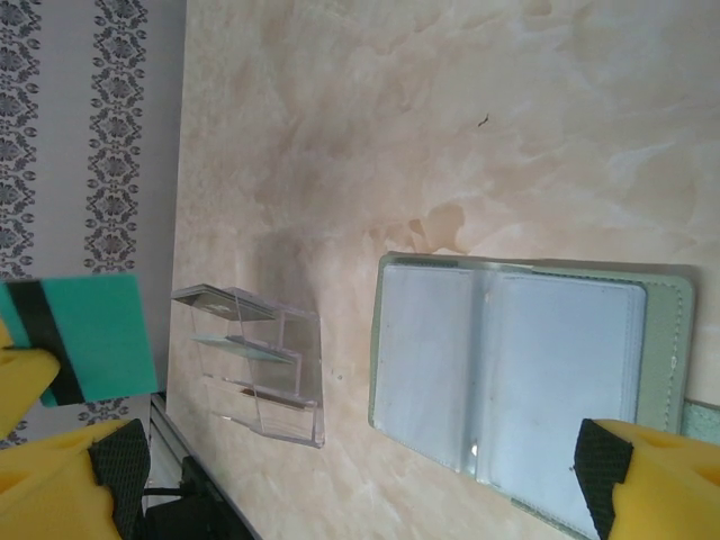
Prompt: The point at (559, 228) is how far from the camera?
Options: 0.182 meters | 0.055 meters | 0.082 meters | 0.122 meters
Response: 0.182 meters

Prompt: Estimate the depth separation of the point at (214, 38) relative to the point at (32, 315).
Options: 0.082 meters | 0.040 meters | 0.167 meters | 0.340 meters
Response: 0.340 meters

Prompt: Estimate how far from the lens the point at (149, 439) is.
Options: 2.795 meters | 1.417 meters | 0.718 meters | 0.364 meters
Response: 0.718 meters

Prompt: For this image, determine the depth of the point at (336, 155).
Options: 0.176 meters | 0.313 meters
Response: 0.313 meters

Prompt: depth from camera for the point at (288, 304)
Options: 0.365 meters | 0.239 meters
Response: 0.365 meters

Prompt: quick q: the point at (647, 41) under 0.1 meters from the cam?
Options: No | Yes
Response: No

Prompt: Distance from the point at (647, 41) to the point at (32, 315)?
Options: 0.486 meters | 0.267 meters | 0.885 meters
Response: 0.267 meters

